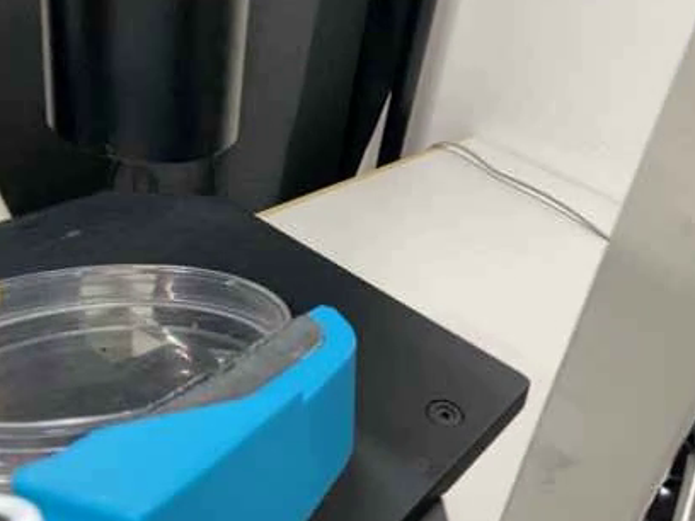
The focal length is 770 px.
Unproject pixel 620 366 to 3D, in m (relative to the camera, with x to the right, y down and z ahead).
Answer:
(0.044, 0.017, 0.120)

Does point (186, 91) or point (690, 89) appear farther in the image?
point (186, 91)

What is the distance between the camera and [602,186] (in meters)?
0.878

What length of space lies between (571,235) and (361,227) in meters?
0.228

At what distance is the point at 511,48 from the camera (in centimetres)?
90.0

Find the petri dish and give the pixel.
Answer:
(80, 361)

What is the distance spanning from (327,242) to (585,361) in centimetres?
57.1

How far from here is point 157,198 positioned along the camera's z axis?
33.4 centimetres

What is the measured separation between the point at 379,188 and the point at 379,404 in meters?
0.565

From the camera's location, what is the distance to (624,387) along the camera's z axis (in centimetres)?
12.1

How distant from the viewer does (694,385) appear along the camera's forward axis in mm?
113

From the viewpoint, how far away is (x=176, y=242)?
307mm

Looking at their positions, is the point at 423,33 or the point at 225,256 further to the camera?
the point at 423,33

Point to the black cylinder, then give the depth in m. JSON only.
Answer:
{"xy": [149, 12], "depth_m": 0.165}

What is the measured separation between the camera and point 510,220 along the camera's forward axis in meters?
0.790

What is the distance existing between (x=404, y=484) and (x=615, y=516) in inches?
3.93

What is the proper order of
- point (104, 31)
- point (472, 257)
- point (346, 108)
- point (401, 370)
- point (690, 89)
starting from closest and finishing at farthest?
point (690, 89) → point (104, 31) → point (401, 370) → point (472, 257) → point (346, 108)

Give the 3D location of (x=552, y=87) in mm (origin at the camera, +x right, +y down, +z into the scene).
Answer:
(240, -203, 881)

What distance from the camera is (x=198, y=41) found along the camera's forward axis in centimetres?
17.3
